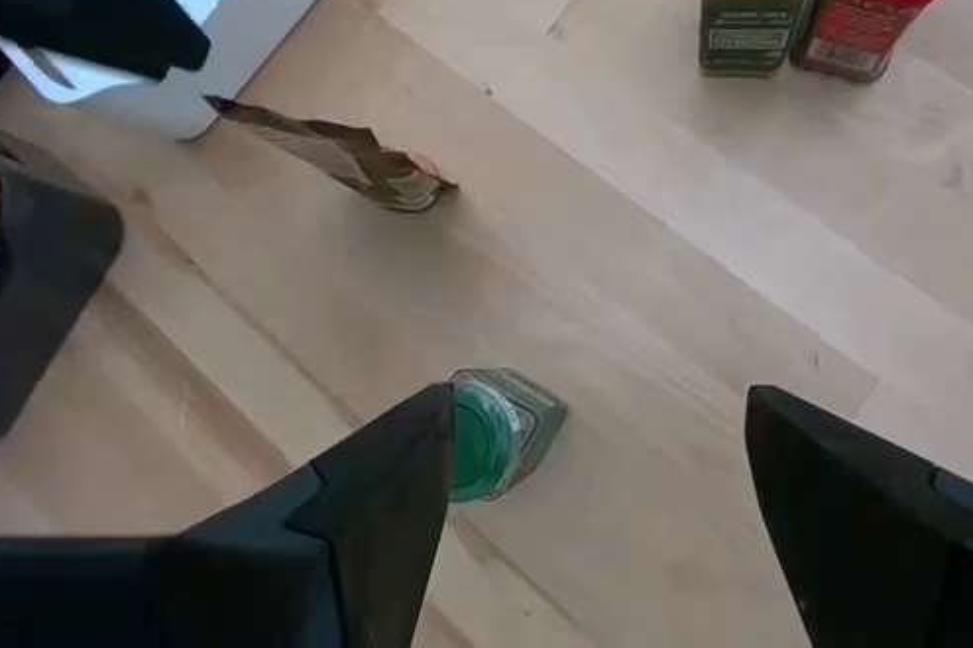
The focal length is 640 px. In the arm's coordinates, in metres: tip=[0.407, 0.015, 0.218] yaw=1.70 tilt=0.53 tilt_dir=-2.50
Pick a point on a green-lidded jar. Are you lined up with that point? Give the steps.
Green-lidded jar: at (512, 413)
Where the gripper would land: (679, 375)
Gap right in the image ~ -0.055 m
Gap up in the image ~ -0.012 m
Image right, in the arm's axes = (cos(yaw), sin(yaw)) = (cos(1.70), sin(1.70)) = (-0.129, 0.992)
Image up, in the arm's axes = (-sin(yaw), cos(yaw)) = (-0.992, -0.129)
Move = gap right * image right + gap up * image up = -0.055 * (-0.129, 0.992) + (-0.012) * (-0.992, -0.129) = (0.019, -0.053) m
Goal = tip + move = (0.407, 0.015) + (0.019, -0.053) = (0.426, -0.038) m
Distance to move = sqrt(0.019**2 + (-0.053)**2) = 0.056 m
Lined up (within 0.02 m)? 0.056 >= 0.02, so no
